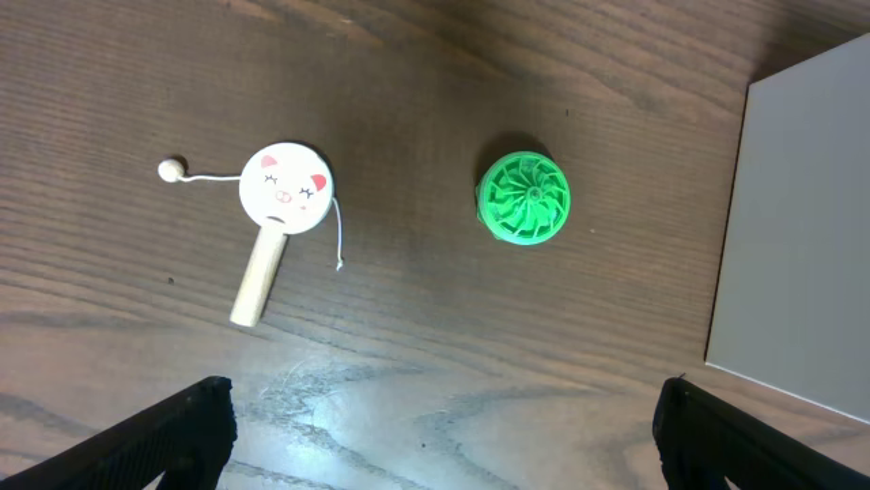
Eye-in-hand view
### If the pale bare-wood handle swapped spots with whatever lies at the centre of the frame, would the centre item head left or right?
left

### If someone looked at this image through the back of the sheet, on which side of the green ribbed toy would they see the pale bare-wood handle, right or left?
right

